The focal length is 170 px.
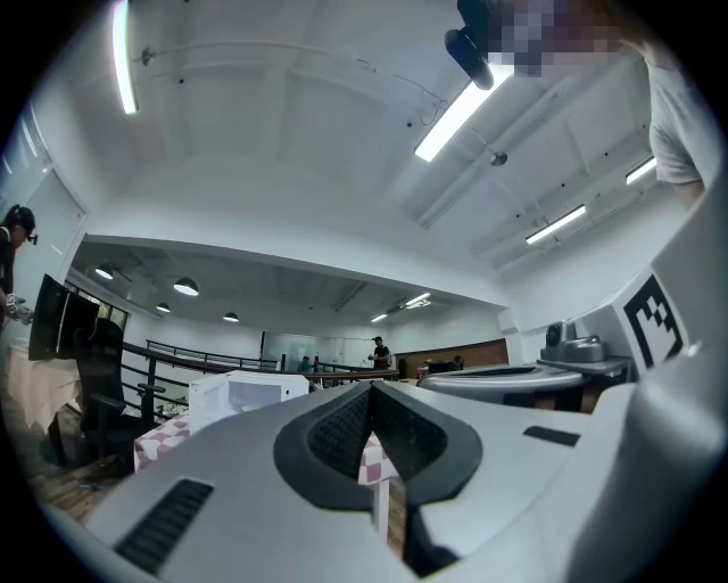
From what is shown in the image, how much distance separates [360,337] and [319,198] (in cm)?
564.5

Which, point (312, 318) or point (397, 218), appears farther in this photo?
point (312, 318)

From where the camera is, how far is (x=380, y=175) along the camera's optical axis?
7.728ft

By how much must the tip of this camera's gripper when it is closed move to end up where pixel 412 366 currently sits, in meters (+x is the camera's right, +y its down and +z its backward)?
(1.759, 2.658, -6.107)

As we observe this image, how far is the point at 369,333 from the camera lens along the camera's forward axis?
23.178 ft

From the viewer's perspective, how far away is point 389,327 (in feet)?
24.752

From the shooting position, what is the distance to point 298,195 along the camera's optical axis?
2.135m

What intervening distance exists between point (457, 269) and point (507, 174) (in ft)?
6.092

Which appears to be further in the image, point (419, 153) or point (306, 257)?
point (306, 257)

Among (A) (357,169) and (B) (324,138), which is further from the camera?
(A) (357,169)

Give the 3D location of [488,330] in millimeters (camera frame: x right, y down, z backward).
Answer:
(3457, 995, -4220)

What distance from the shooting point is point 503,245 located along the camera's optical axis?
3.240 metres

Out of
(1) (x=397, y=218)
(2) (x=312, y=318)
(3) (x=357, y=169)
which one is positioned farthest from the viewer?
(2) (x=312, y=318)

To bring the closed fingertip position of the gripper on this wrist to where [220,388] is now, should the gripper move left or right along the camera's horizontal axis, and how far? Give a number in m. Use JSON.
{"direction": "left", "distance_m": 0.687}

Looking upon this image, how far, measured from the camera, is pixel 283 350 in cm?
606.1

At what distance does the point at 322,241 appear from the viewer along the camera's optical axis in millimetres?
2044

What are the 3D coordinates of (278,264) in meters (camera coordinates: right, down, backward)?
(-1.034, -0.363, -1.869)

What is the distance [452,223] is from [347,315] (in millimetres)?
5190

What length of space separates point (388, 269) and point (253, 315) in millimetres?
5664

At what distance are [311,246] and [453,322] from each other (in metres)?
5.037

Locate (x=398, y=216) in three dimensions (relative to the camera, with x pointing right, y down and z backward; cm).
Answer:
(56.6, -137.9, -282.2)

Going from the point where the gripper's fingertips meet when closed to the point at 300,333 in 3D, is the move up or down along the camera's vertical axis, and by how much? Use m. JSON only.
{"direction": "down", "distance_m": 1.360}

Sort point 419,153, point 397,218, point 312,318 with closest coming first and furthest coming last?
1. point 419,153
2. point 397,218
3. point 312,318

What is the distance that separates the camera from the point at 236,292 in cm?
550.9

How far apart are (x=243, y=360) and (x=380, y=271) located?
6200 millimetres

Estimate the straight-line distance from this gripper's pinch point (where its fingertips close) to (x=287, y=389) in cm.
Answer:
91.7

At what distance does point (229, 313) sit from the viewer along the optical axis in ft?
15.926
